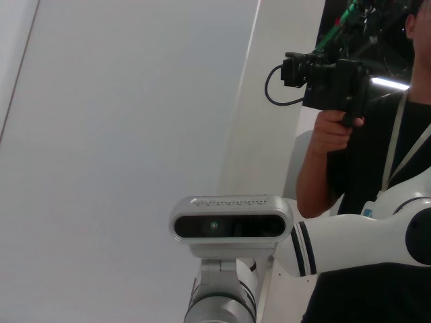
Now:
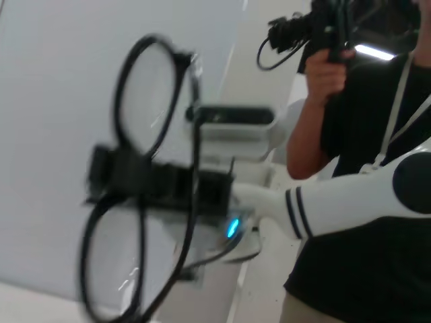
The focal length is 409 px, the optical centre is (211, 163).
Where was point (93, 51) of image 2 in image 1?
[105, 112]
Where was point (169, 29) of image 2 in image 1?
[175, 88]
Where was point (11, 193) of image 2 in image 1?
[29, 251]
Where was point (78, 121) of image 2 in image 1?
[92, 178]
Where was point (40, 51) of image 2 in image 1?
[54, 114]
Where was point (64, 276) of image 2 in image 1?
out of view
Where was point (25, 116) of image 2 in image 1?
[41, 177]
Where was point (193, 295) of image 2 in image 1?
out of view
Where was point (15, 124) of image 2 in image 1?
[32, 184]
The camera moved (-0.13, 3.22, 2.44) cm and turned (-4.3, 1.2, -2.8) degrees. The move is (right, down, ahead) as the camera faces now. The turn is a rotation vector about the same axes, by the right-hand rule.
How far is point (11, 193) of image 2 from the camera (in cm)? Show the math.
Match in image 1: (29, 251)
Lens distortion: small
With the camera's turn undone = (29, 251) rotated by (4.3, -1.2, 2.8) degrees = (18, 211)
Disparity in y = 211 - 193 = 18 px
Pixels from centre = 211 - 163 = 48 px
Depth = (focal length · move down - pixels from centre · move ahead) / disparity = (409 · 3.22 - 48 · 2.44) / 18 = (1316.98 - 117.12) / 18 = 1199.86 / 18 = 66.7 cm
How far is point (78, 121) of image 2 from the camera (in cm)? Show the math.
Match in image 1: (92, 178)
Lens distortion: small
With the camera's turn undone = (92, 178) rotated by (4.3, -1.2, 2.8) degrees = (83, 141)
Disparity in y = 141 - 121 = 20 px
Pixels from centre = 141 - 163 = -22 px
Depth = (focal length · move down - pixels from centre · move ahead) / disparity = (409 · 3.22 - (-22) · 2.44) / 20 = (1316.98 - (-53.68)) / 20 = 1370.66 / 20 = 68.5 cm
